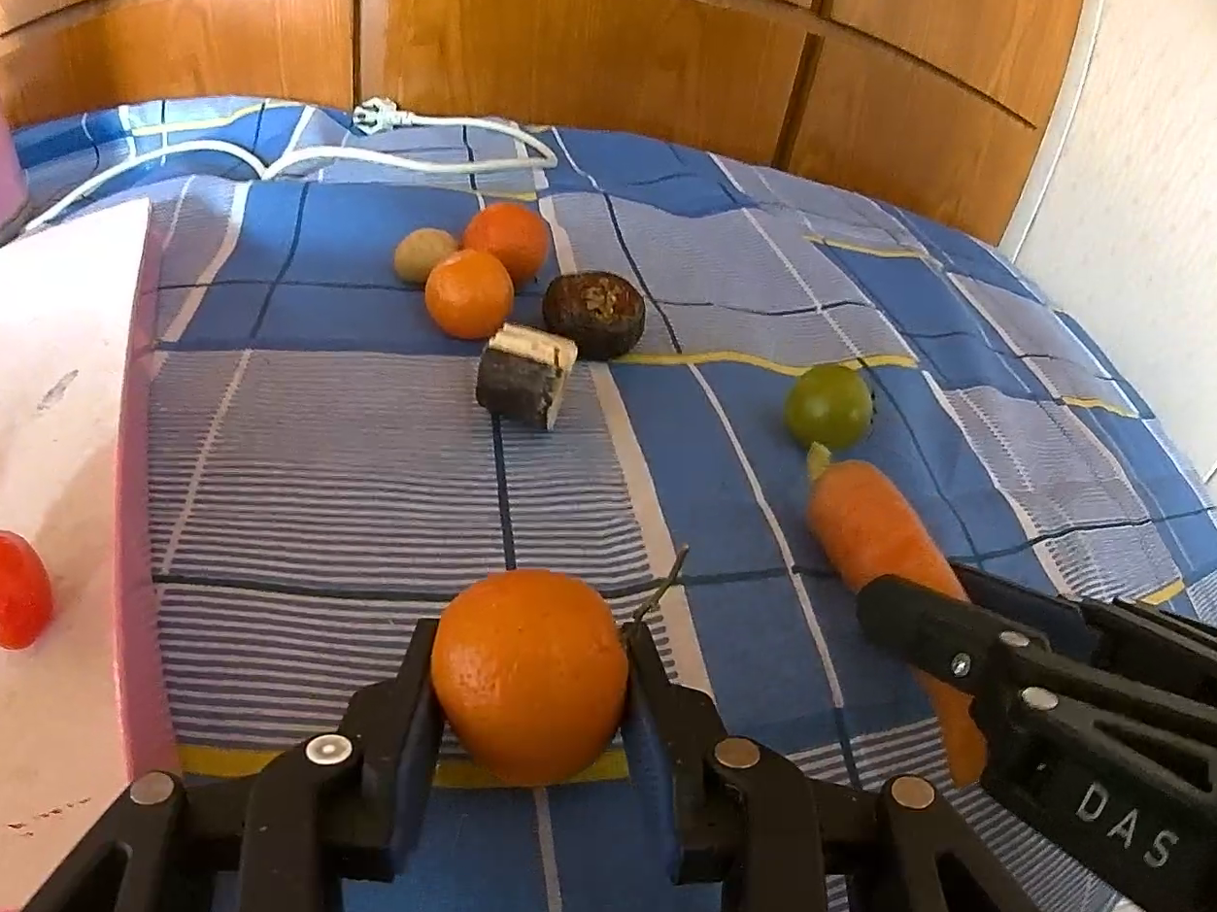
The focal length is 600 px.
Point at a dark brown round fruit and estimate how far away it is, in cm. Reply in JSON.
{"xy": [595, 309], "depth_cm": 21.3}
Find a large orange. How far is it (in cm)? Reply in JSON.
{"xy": [525, 655], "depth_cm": 9.1}
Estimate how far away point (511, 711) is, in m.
0.089
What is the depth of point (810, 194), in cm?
42.1
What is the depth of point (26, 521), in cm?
13.2
